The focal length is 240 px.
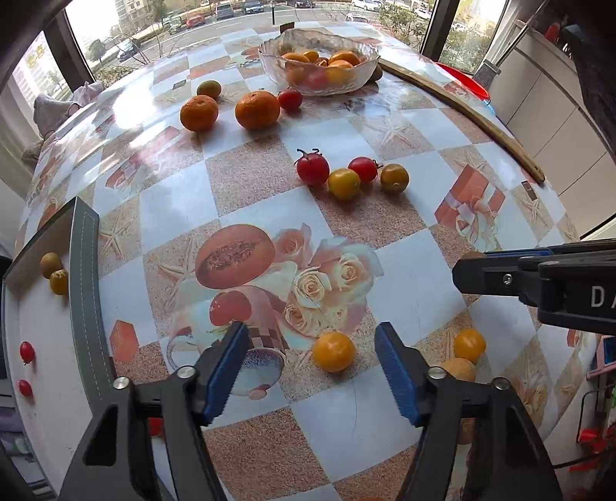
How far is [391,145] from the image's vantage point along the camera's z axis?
0.592ft

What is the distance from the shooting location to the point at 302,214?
0.509ft

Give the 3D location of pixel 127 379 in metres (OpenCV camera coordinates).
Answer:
(-0.067, 0.043, 0.060)

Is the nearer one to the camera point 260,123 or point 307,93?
point 260,123

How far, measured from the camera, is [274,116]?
0.17 meters

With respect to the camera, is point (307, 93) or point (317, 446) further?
point (307, 93)

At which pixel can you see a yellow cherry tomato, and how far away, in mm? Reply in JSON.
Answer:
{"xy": [332, 352], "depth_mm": 114}

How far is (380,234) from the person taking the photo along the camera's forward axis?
152 mm

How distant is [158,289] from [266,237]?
8.2 centimetres

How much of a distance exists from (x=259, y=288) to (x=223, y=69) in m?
0.31

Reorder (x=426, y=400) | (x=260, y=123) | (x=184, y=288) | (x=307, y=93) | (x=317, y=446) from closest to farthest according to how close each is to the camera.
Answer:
(x=426, y=400) → (x=317, y=446) → (x=184, y=288) → (x=260, y=123) → (x=307, y=93)

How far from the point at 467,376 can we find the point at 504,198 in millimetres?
179

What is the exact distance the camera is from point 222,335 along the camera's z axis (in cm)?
12.9

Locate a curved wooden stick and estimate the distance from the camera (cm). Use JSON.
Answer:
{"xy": [463, 108], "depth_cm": 20.4}

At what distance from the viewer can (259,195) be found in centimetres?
16.0

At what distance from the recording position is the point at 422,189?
0.545 feet

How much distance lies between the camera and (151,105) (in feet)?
0.68

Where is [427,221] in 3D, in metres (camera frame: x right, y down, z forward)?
(0.086, -0.031, 0.157)

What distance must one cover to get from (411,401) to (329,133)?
0.20 meters
